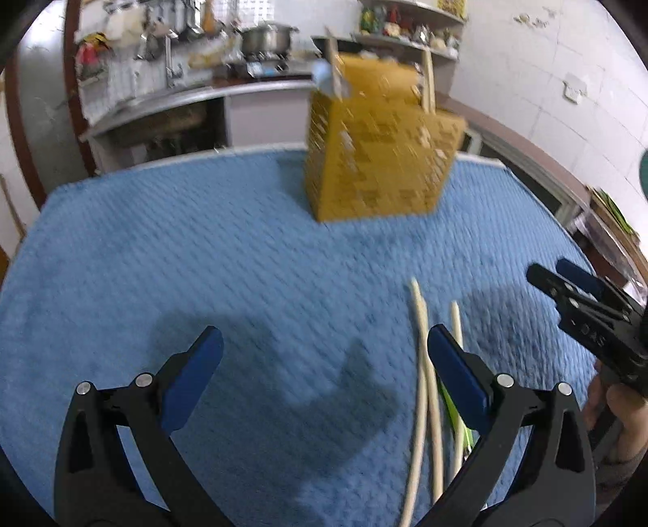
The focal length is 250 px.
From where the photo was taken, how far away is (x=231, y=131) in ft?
2.943

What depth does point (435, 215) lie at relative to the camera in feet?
0.956

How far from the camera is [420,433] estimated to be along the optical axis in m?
0.128

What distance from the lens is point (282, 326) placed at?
0.585ft

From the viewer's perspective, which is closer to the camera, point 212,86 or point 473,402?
point 473,402

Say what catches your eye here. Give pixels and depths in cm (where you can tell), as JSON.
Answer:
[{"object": "yellow perforated utensil holder", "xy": [380, 150], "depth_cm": 20.7}, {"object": "green utensil", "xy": [457, 417]}]

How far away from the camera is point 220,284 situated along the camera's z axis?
0.196m

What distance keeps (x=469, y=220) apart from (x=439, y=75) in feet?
5.590

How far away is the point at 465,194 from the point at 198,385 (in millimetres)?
411

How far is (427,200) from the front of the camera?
10.62 inches

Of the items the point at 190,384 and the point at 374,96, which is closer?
the point at 190,384

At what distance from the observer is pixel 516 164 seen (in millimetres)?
728

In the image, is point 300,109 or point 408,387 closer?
point 408,387

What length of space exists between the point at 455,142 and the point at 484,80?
1.565m

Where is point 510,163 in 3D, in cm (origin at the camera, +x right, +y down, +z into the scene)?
(77.0, -39.1, 76.2)

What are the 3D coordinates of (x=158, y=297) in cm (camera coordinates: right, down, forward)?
(-14.1, 3.3, 17.8)

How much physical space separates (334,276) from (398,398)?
11.3cm

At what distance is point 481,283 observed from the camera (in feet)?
0.738
